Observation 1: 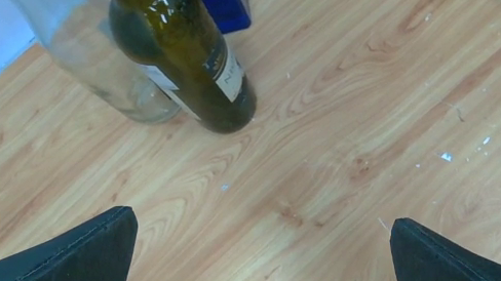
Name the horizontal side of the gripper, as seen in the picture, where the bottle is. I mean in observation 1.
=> left
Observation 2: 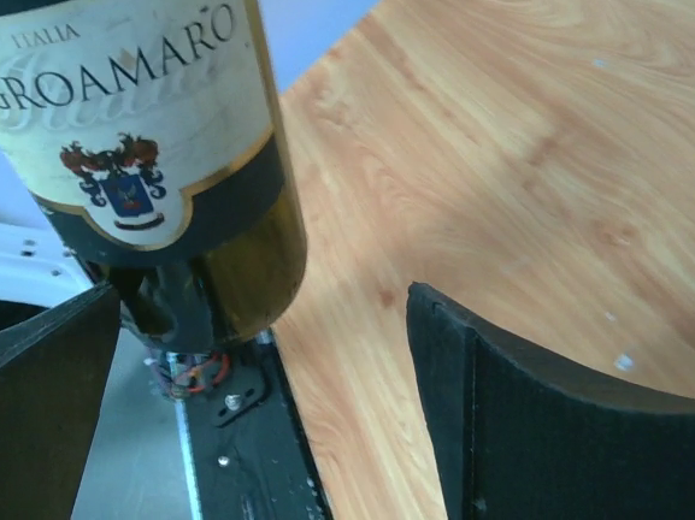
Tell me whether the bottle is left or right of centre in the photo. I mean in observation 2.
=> left
